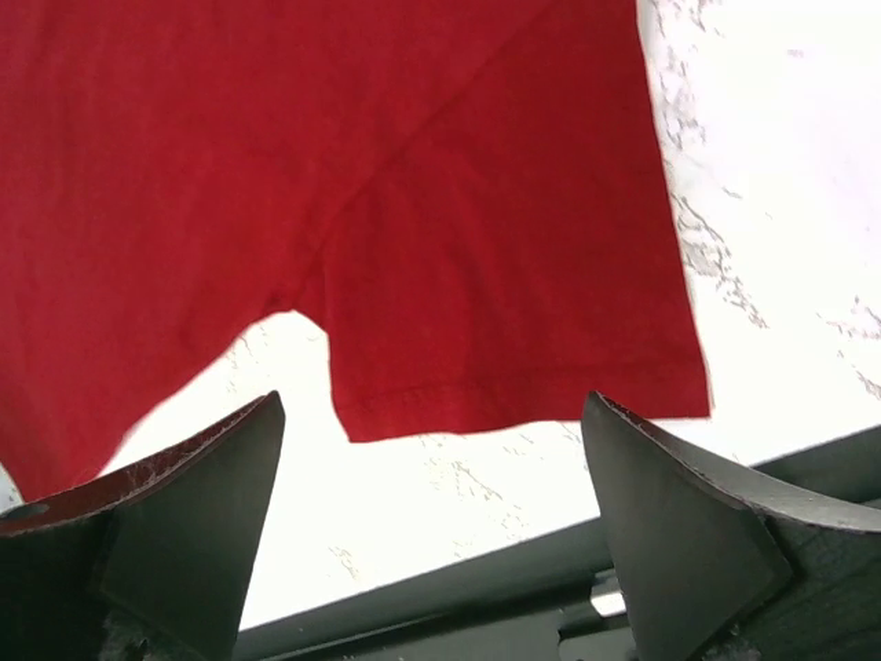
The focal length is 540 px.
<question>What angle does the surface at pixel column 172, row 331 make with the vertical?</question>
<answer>84 deg</answer>
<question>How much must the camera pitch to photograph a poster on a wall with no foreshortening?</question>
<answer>63 deg</answer>
